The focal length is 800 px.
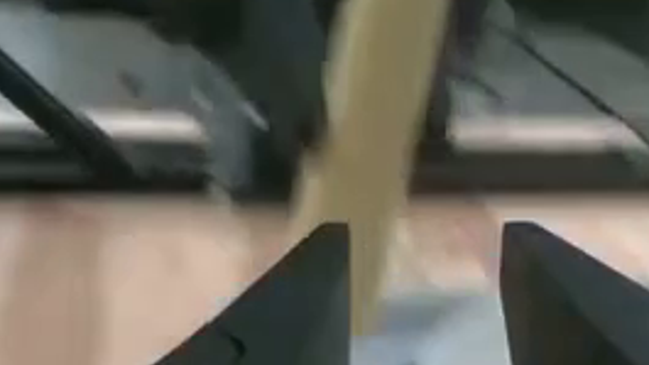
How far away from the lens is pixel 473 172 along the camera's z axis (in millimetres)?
736

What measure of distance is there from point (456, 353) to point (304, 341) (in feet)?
1.07

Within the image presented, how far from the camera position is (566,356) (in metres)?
0.08

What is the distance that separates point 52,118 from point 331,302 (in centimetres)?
60.0

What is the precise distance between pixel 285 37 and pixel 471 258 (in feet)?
1.59

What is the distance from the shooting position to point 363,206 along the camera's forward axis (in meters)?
0.14

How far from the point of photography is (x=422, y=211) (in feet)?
2.22

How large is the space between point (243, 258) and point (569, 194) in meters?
0.32

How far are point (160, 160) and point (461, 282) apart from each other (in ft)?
0.89

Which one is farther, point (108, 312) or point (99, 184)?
point (99, 184)

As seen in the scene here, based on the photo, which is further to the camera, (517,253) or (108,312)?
(108,312)

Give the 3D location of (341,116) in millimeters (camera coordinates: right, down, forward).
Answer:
(3, -11, 136)

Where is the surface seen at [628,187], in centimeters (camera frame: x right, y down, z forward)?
(28.8, 0.4, 74.5)

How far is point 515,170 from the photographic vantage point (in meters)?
0.75

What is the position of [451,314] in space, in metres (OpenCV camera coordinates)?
(0.085, 0.087, 0.532)

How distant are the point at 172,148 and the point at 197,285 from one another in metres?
0.19

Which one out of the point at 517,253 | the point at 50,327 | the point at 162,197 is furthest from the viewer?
the point at 162,197

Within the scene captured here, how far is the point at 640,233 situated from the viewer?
668 mm

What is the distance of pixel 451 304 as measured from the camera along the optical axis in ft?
1.77

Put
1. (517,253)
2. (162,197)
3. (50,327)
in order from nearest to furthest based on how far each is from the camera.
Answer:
(517,253) < (50,327) < (162,197)

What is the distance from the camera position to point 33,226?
604 millimetres

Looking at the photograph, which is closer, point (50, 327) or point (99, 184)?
point (50, 327)

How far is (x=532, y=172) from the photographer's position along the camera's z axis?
29.34 inches
